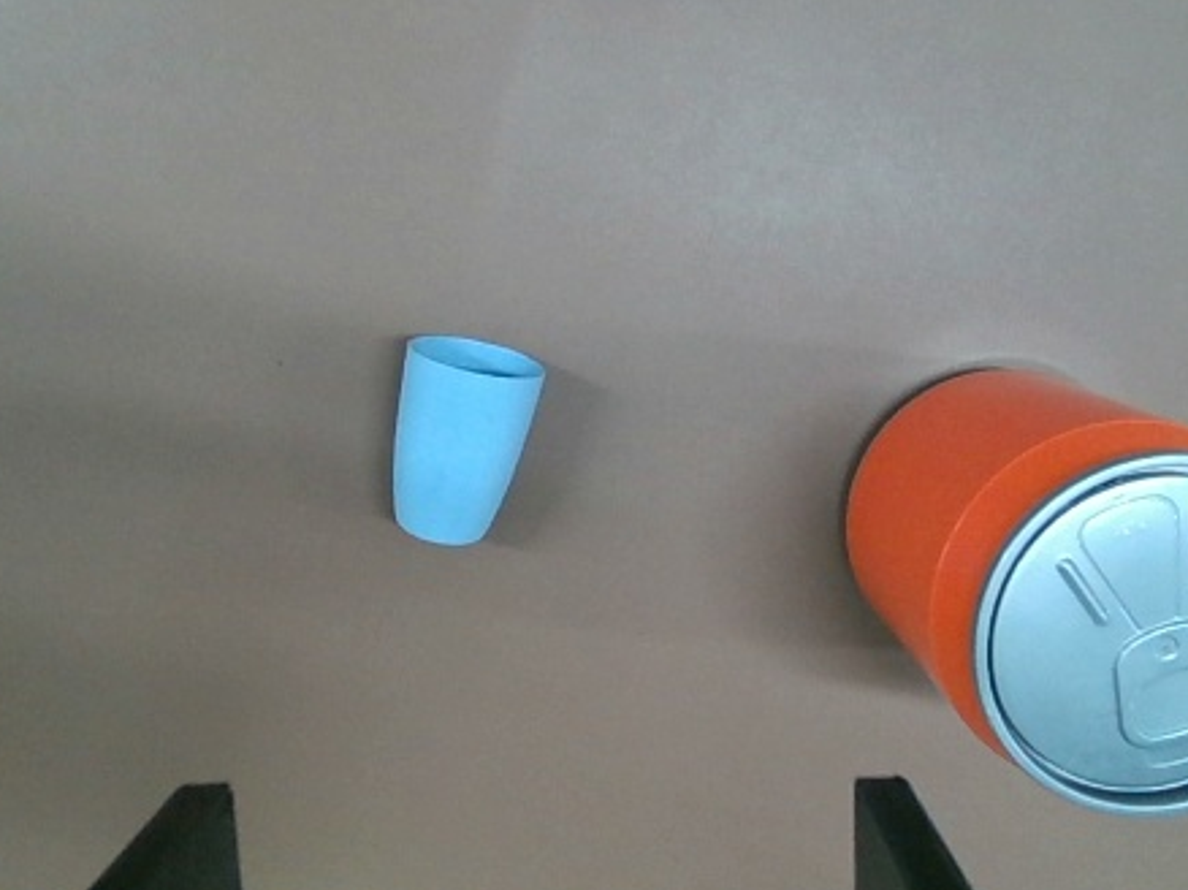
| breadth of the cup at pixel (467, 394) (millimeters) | 71 |
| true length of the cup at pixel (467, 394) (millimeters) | 120 |
